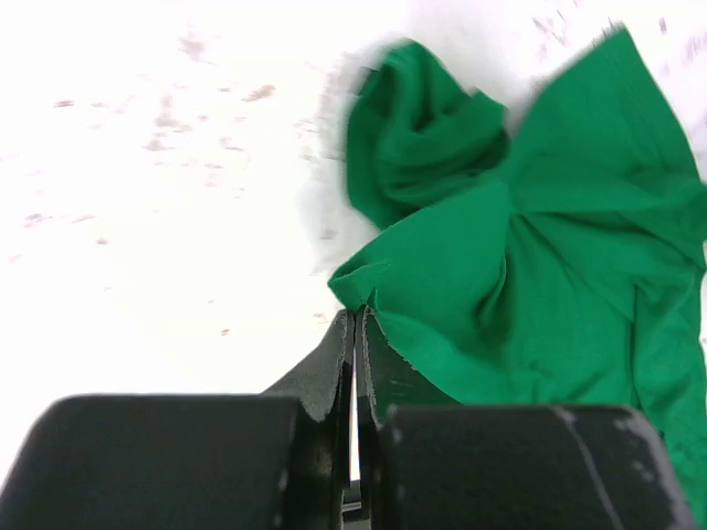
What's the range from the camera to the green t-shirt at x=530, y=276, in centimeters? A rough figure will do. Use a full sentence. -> The camera's distance to the green t-shirt at x=530, y=276 comes out to 32 centimetres.
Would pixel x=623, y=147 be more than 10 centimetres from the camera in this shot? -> Yep
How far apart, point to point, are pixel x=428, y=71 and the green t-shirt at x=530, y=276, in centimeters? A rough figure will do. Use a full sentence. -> The segment joining pixel x=428, y=71 and the green t-shirt at x=530, y=276 has a length of 16 centimetres.
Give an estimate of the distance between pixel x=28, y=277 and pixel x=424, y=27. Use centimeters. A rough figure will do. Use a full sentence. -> Measured point to point, pixel x=28, y=277 and pixel x=424, y=27 are 32 centimetres apart.
